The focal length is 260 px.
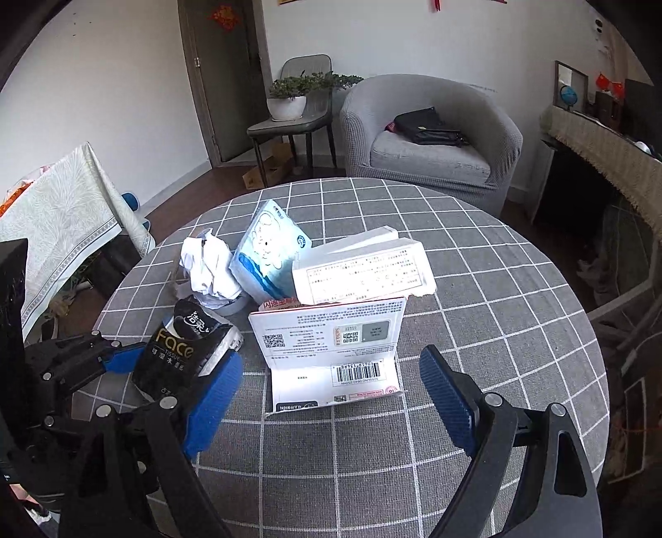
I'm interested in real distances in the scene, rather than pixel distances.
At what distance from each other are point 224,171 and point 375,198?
6.910ft

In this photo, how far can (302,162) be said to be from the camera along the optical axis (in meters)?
1.66

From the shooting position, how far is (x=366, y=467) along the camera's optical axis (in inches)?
4.06

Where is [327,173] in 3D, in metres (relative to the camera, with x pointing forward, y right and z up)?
(1.567, -0.016, 0.693)

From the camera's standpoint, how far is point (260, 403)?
0.13 m

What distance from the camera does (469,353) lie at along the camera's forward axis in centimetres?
14.1

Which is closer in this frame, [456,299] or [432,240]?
[456,299]

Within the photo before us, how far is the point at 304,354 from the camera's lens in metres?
0.13

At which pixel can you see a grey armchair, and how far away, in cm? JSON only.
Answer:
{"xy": [430, 145], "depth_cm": 87.7}

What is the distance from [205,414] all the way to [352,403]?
84 mm

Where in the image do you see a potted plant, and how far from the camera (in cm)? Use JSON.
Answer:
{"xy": [290, 99], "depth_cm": 106.8}

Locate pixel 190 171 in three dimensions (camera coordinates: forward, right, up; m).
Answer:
(1.870, -1.239, 0.960)

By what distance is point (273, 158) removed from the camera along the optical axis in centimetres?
163.3

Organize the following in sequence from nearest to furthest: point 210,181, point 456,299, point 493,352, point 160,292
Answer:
point 493,352
point 456,299
point 160,292
point 210,181

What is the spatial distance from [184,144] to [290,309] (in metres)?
2.33

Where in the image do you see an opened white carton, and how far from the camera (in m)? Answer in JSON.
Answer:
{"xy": [331, 344], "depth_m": 0.129}

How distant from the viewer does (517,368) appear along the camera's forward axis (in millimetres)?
126

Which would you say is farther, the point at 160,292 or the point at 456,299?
the point at 160,292

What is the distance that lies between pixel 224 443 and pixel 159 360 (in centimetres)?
6.5

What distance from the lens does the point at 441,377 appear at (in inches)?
3.42
